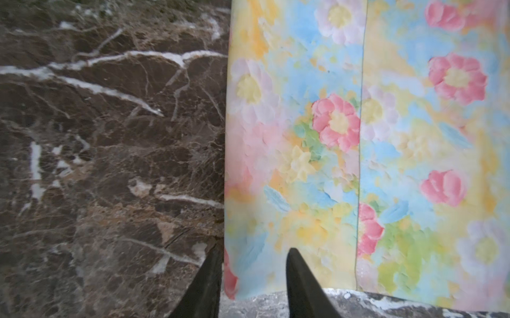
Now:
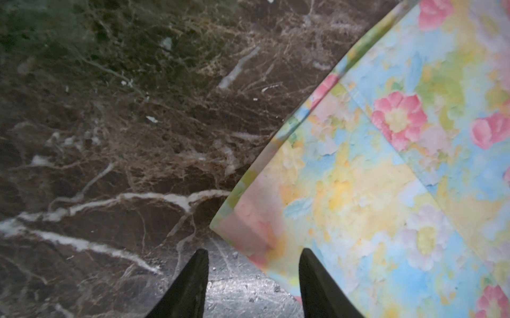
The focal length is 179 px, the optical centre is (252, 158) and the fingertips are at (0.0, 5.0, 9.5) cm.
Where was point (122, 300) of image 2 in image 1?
[129, 135]
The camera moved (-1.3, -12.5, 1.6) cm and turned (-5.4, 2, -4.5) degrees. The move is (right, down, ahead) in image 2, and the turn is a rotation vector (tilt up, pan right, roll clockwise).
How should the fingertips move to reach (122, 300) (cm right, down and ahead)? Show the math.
In image 1: (129, 135)
Lens distortion: small
With the camera's turn undone = (129, 135) rotated by (5.4, -2, 4.5) degrees = (120, 106)
Parallax in y = 106 - 300 = -194 px
Pixels from centre = 106 - 158 = -52 px
Depth = (focal length * move down - pixels from centre * move ahead) / parallax = (179 * (-12.5) - (-52) * 1.6) / (-194) = (-2237.5 - (-83.2)) / (-194) = -2154.3 / (-194) = 11.1 cm
Right of the camera: about -8.1 cm
Down from the camera: about 8.3 cm
Offset = (right, down, depth) - fingertips = (-8.1, 8.3, 11.1) - (0.0, 5.0, 9.5) = (-8.1, 3.3, 1.6) cm
Between the fingers? no
